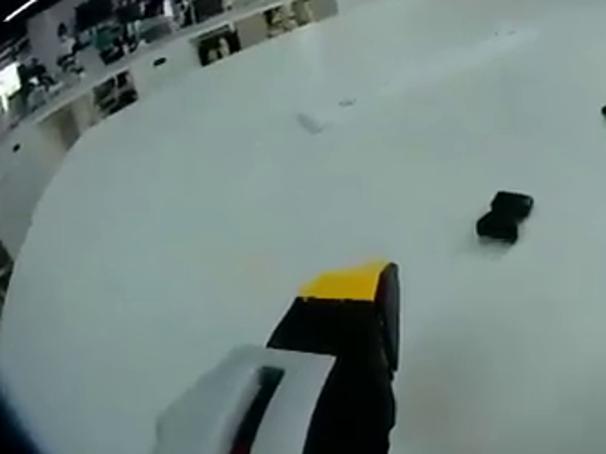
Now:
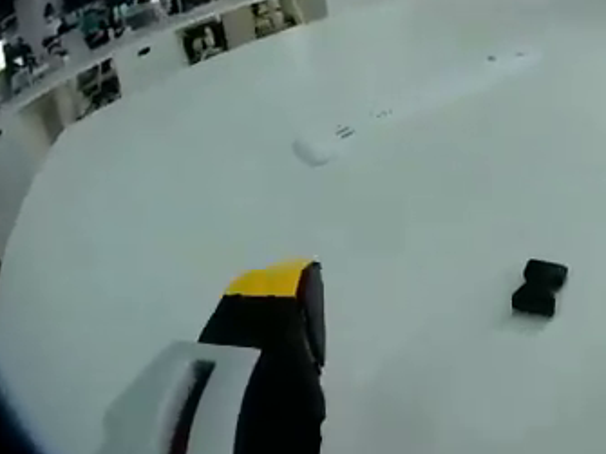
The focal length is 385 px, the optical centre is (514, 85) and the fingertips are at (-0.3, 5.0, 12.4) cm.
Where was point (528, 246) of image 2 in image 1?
[501, 184]
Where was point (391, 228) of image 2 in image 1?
[379, 177]
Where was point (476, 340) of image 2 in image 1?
[443, 269]
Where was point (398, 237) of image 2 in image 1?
[384, 184]
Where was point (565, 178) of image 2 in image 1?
[544, 128]
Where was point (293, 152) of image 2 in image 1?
[297, 123]
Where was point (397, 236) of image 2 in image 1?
[383, 183]
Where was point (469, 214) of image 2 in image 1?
[449, 160]
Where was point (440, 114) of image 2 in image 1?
[435, 84]
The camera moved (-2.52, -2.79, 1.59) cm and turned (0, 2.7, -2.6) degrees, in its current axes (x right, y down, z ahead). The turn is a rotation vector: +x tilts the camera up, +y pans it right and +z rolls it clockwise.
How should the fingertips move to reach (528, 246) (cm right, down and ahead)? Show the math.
Match in image 1: (501, 184)
Lens distortion: too large to triangulate
Estimated depth ≈ 18.2 cm
Right of the camera ≈ 0.7 cm
Down from the camera ≈ 8.1 cm
From the fingertips = (right, down, depth) - fingertips = (0.7, 8.1, 18.2) - (-0.3, 5.0, 12.4) = (1.0, 3.1, 5.8) cm
Between the fingers? no
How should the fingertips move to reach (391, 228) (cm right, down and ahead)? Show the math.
Match in image 1: (379, 177)
Lens distortion: too large to triangulate
Estimated depth ≈ 19.5 cm
Right of the camera ≈ -6.8 cm
Down from the camera ≈ 8.0 cm
From the fingertips = (right, down, depth) - fingertips = (-6.8, 8.0, 19.5) - (-0.3, 5.0, 12.4) = (-6.5, 3.0, 7.1) cm
Between the fingers? no
